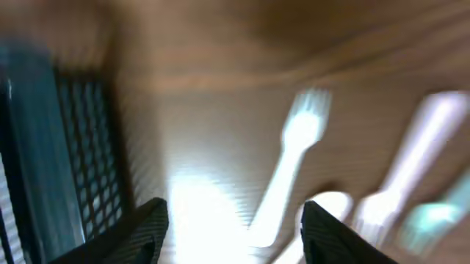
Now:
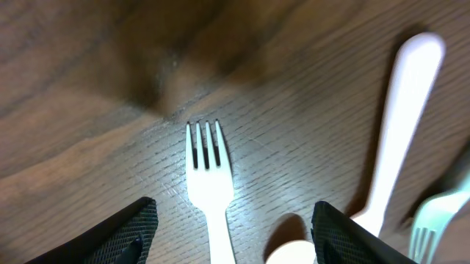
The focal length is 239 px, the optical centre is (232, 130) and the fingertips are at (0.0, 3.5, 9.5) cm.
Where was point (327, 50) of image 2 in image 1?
[391, 80]
